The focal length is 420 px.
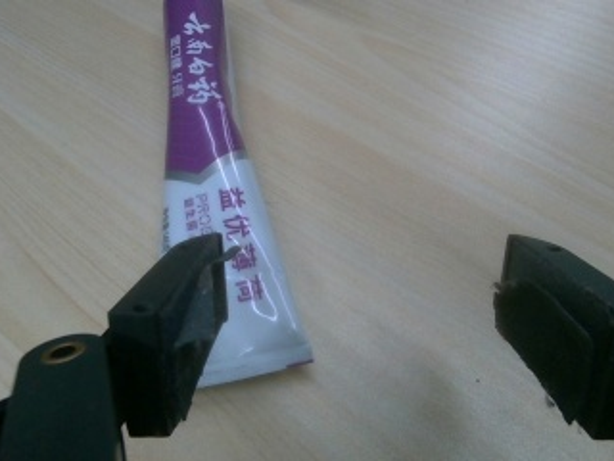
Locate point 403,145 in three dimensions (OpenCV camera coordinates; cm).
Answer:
(4.2, -3.7, 18.0)

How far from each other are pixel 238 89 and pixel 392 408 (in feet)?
0.509

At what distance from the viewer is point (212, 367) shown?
127 mm

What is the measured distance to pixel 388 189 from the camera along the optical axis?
0.168 m

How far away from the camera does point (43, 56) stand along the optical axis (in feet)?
0.725

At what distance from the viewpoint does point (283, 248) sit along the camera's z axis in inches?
6.15

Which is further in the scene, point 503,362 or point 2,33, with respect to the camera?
point 2,33

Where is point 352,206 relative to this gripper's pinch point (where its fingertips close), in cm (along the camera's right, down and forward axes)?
(0.5, -1.6, 5.3)

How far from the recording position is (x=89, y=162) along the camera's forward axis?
182 millimetres

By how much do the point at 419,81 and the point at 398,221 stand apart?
8.1 centimetres

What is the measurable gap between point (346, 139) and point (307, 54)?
0.199 ft

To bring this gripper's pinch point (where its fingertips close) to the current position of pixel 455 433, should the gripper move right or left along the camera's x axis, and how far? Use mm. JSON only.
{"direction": "right", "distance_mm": 31}

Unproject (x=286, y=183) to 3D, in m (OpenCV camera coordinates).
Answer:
(-0.008, -0.019, 0.172)

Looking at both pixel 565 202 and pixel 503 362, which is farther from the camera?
pixel 565 202

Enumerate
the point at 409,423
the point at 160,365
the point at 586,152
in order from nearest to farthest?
the point at 160,365 < the point at 409,423 < the point at 586,152

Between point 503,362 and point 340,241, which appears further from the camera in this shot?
point 340,241

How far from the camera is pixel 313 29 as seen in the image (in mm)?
223

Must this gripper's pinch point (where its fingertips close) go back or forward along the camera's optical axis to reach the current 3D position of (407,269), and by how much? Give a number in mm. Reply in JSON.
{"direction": "forward", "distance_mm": 38}

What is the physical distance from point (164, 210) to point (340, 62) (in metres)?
0.117

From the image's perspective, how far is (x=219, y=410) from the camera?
0.129 meters

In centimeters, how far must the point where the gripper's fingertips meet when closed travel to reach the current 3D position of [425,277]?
4.7

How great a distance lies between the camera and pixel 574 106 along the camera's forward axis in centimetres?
18.7

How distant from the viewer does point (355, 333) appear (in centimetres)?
13.9

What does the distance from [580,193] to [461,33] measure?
108 mm

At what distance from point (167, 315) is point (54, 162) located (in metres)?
0.152

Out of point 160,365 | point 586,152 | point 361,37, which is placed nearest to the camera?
point 160,365

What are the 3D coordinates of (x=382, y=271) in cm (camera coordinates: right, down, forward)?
(2.7, 1.5, 15.0)
